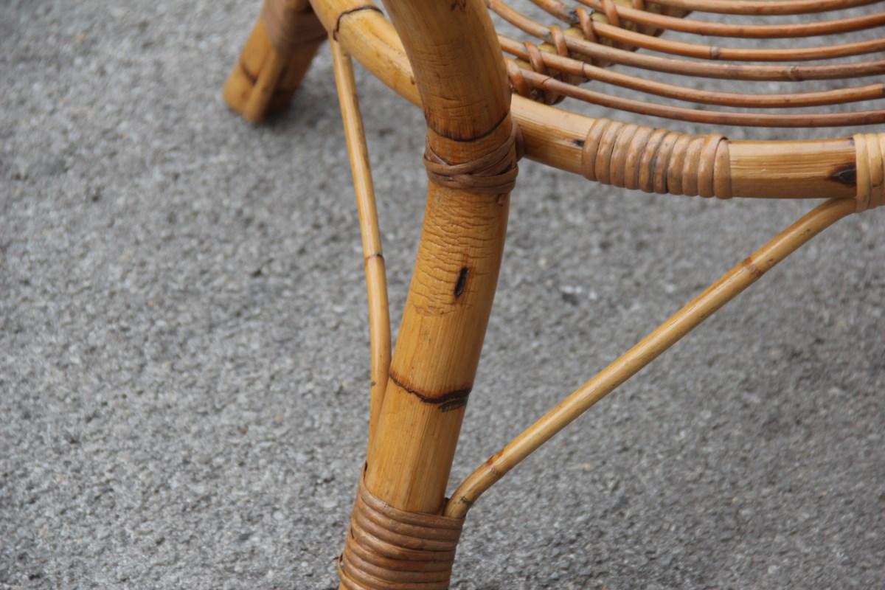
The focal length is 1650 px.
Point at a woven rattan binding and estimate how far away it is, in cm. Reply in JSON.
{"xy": [478, 169], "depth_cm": 66.8}
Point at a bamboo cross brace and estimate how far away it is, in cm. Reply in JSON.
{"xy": [368, 231], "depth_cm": 78.2}
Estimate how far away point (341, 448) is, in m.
0.881
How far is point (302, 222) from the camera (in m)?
1.016
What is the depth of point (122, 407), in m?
0.885
